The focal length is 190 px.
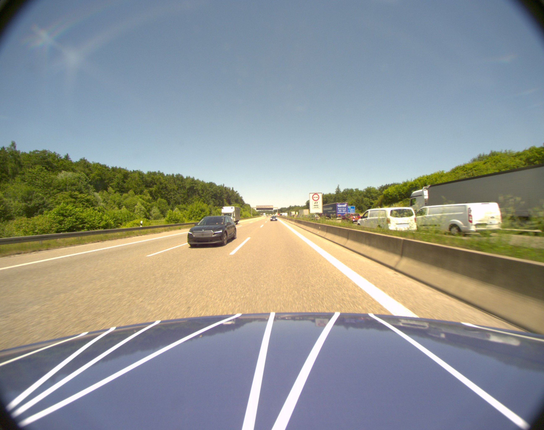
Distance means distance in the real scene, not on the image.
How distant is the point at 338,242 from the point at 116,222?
34.1 m

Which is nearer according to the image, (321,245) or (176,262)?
(176,262)

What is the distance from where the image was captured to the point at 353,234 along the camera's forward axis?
7.79m

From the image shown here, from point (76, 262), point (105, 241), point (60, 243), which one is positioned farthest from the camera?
point (105, 241)

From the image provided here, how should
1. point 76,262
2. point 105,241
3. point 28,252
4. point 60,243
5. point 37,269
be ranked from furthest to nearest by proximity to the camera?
point 105,241
point 60,243
point 28,252
point 76,262
point 37,269

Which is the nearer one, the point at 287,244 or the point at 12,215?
the point at 287,244

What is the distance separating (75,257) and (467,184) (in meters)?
24.9

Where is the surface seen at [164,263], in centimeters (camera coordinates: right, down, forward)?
(-407, 172, 712)

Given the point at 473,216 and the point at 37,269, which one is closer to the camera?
the point at 37,269

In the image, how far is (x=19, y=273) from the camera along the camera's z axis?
6.39 m

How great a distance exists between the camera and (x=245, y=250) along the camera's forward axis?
9.28 m

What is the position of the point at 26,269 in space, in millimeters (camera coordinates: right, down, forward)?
(-8770, 1863, 6801)

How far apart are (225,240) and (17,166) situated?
11204 centimetres

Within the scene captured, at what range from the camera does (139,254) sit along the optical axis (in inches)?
360

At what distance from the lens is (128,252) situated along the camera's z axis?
9.71 m

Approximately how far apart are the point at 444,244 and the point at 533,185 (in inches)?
471

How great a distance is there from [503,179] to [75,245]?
90.2 feet

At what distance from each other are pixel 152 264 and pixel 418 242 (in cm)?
882

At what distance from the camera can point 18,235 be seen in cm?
1918

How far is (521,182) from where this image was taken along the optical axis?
444 inches

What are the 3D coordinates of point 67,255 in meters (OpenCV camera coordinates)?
(-10.09, 1.88, 9.35)

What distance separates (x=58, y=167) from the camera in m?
79.5

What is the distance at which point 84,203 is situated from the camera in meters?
26.3
